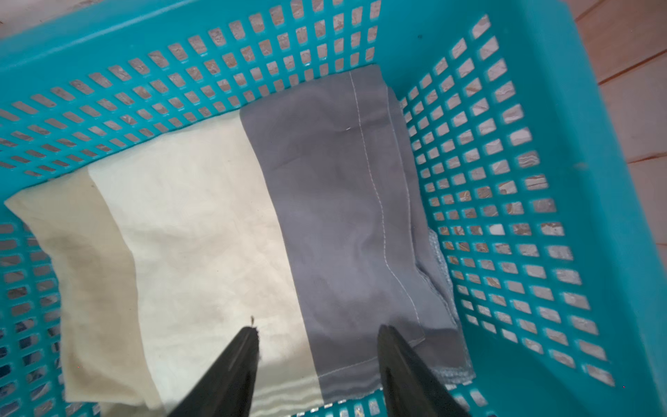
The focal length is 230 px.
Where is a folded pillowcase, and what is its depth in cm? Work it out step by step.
Position in the image: (253, 234)
Edge pixels: (60, 326), (426, 220)
Size in pixels = √((426 − 60)² + (326 − 220)²) = 381 px
Physical size ≈ 26.0 cm
Distance from the camera = focal length × physical size / size in pixels = 230 × 26.0 / 381 = 15.7 cm
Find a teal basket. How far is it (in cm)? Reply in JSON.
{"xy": [541, 108], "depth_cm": 9.7}
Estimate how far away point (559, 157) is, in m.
0.096
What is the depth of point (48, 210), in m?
0.164
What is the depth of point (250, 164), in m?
0.161
